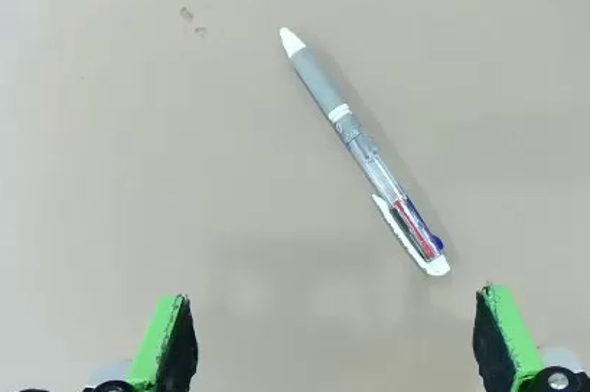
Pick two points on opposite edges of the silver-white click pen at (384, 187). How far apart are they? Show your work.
Real size ≈ 14.0 cm
Opposite edges: (280, 30), (442, 274)
Apparent size = sqrt((442 - 280)^2 + (274 - 30)^2) = 293 px
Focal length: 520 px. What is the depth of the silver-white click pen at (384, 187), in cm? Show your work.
Distance = focal length * real size / apparent size = 520 * 14.0 / 293 = 24.8 cm
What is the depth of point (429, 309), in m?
0.234
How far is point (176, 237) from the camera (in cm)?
25.5
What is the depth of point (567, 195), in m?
0.231
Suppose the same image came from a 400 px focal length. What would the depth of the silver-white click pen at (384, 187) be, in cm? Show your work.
Distance = focal length * real size / apparent size = 400 * 14.0 / 293 = 19.1 cm
